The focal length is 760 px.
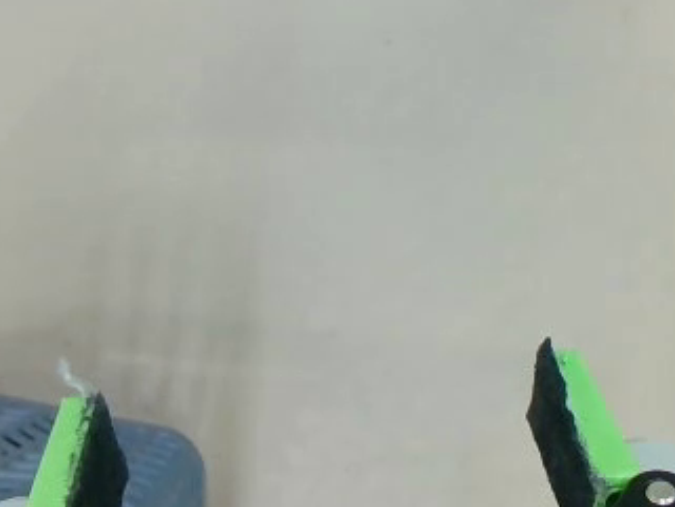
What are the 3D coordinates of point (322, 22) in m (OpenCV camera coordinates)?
(-0.006, -0.092, 0.296)

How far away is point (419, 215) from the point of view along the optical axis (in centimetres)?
29.8

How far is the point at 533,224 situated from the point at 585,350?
0.06 metres

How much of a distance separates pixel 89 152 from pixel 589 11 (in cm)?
21.4

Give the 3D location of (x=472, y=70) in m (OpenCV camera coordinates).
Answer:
(0.054, -0.072, 0.294)

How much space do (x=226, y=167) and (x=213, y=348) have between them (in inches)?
2.87

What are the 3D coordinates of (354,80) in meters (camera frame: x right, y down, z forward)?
(0.007, -0.068, 0.296)

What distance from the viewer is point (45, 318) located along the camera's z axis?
308 millimetres

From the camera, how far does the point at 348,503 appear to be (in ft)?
1.00

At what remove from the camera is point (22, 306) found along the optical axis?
0.31 m

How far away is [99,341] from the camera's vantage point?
307mm

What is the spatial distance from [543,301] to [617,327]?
0.03m

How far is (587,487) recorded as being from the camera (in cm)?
10.5

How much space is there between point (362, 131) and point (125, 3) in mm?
114

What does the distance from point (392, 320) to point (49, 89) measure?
0.17 m

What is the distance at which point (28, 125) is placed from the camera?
0.30 metres

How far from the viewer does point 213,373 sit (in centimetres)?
30.5

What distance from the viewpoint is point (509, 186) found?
296 mm
